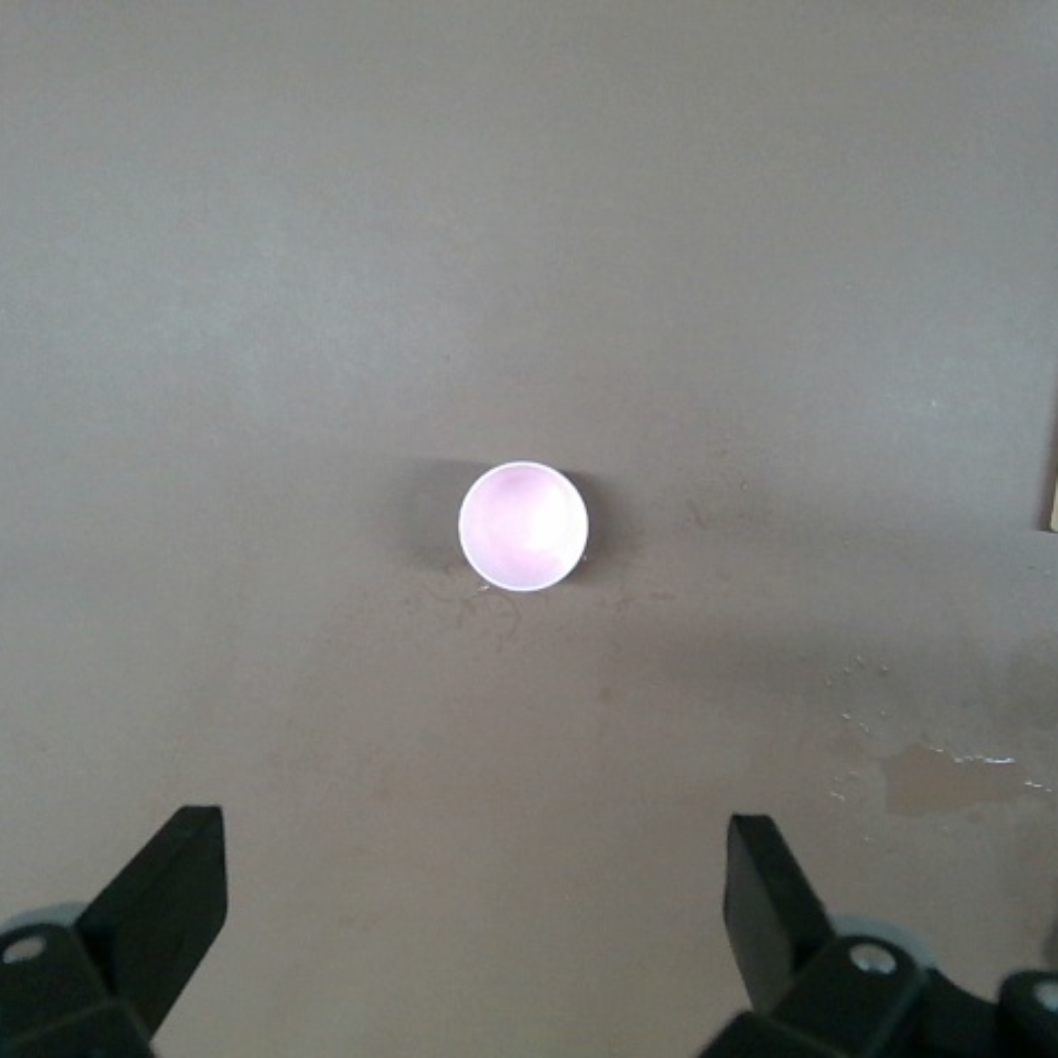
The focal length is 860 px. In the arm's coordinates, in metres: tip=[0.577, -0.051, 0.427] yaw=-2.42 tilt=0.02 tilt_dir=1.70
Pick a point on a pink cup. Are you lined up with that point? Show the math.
Pink cup: at (521, 523)
Where the gripper would land: (524, 569)
Gap right in the picture ≈ -0.002 m
Gap up in the picture ≈ 0.028 m
Picture right, in the arm's axes = (cos(yaw), sin(yaw)) = (cos(-2.42), sin(-2.42)) = (-0.751, -0.661)
Picture up, in the arm's axes = (-sin(yaw), cos(yaw)) = (0.661, -0.751)
Move = gap right * picture right + gap up * picture up = -0.002 * (-0.751, -0.661) + 0.028 * (0.661, -0.751) = (0.020, -0.020) m
New position = tip + move = (0.577, -0.051) + (0.020, -0.020) = (0.597, -0.071) m
Distance to move = sqrt(0.020^2 + (-0.020)^2) = 0.028 m
Lined up (within 0.02 m)? 0.028 >= 0.02, so no
